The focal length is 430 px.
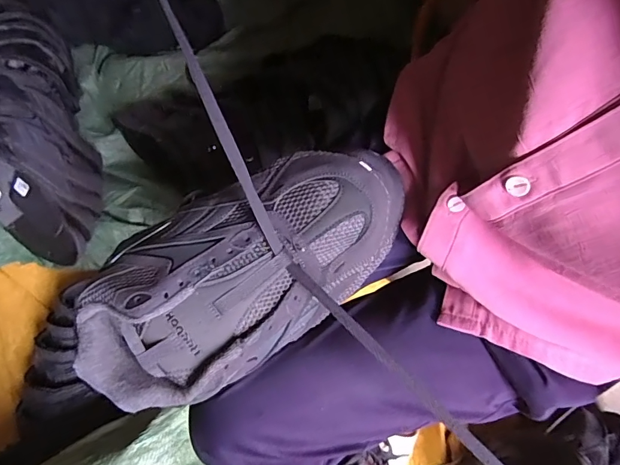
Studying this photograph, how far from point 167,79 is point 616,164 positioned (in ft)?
2.836

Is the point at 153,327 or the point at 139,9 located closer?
the point at 153,327

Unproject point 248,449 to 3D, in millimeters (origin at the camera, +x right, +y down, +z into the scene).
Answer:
(-48, 170, 335)

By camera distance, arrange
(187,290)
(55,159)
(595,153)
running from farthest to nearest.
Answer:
(55,159) → (187,290) → (595,153)

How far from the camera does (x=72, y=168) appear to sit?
0.759m

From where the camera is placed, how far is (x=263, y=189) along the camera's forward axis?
0.320 metres

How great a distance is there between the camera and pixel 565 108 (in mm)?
216

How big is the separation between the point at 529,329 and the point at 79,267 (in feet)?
2.537

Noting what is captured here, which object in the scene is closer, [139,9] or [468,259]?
[468,259]

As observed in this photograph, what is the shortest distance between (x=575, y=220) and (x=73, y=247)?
0.815 metres

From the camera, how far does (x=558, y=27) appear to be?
20.0 cm

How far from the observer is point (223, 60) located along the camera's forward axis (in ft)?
2.856

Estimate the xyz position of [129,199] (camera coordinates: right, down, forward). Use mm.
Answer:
(-347, -64, 832)

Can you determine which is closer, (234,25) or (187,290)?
(187,290)

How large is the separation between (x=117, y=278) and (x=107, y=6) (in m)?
0.839

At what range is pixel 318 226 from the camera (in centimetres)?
29.8

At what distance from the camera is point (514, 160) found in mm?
240

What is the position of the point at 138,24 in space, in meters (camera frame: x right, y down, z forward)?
(-0.350, -0.425, 0.882)

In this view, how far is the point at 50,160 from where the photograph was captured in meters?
0.727

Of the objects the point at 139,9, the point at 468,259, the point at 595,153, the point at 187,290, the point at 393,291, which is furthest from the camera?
the point at 139,9

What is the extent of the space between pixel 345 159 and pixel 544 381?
224mm

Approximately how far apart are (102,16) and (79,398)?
0.749 m

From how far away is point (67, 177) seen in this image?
29.50 inches
